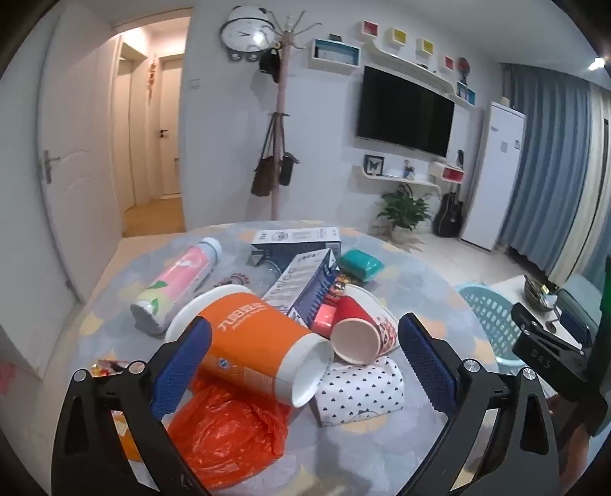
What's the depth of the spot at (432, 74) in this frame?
141.9 centimeters
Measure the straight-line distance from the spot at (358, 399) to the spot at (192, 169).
177.2 centimeters
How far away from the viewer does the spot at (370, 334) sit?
19.6 centimeters
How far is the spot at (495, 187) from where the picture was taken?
183.1 centimeters
